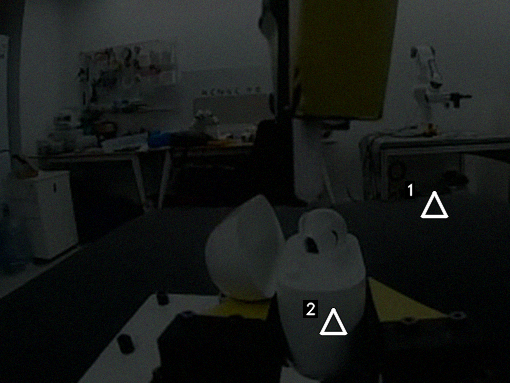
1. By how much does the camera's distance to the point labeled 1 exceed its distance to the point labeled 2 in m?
0.51 meters.
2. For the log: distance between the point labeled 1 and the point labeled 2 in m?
0.59 meters.
